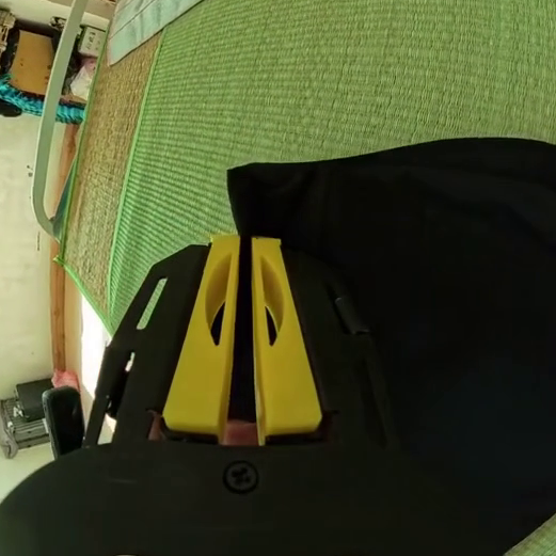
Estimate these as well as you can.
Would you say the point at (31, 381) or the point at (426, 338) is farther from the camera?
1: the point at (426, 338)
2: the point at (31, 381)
2
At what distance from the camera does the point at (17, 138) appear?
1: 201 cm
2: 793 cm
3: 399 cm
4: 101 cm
1
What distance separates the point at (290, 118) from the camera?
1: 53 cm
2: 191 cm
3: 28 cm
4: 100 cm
3
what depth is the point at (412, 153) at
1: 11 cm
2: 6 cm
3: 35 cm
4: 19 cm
4
